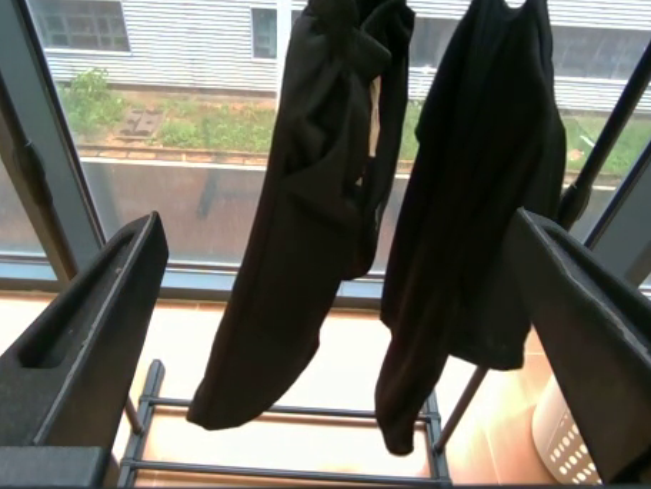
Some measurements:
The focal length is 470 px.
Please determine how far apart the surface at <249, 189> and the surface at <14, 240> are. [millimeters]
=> 843
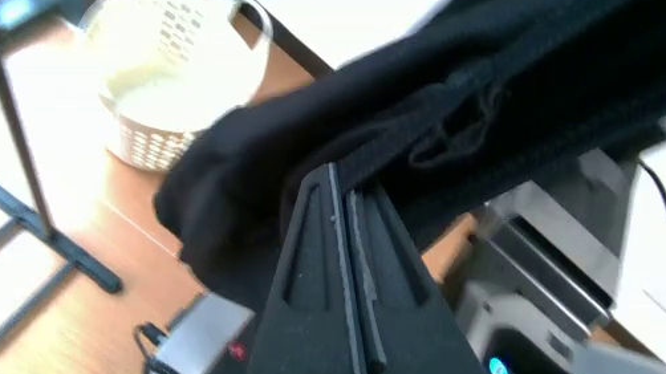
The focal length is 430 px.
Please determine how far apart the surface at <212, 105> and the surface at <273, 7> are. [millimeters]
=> 472
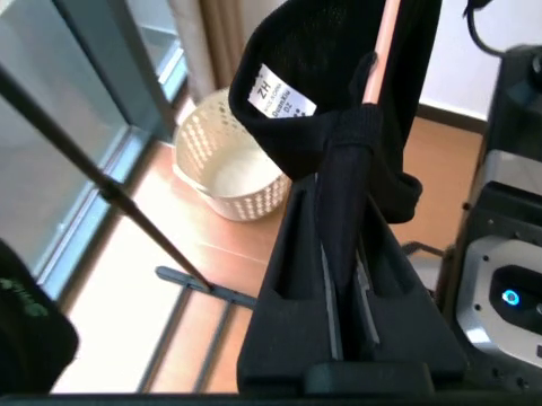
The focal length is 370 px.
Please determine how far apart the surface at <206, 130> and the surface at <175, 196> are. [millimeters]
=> 300
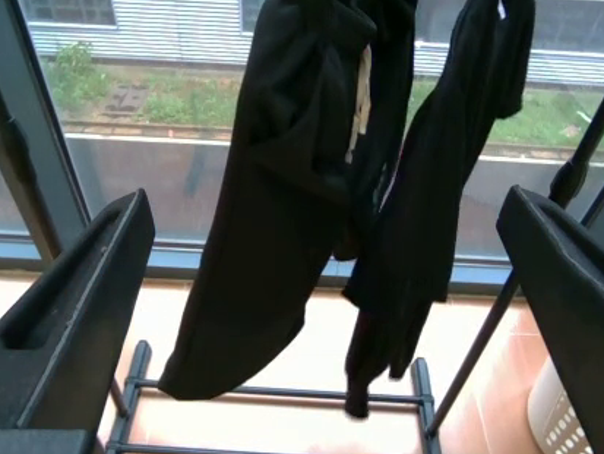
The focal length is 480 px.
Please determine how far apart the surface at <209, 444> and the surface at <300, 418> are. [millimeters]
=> 234
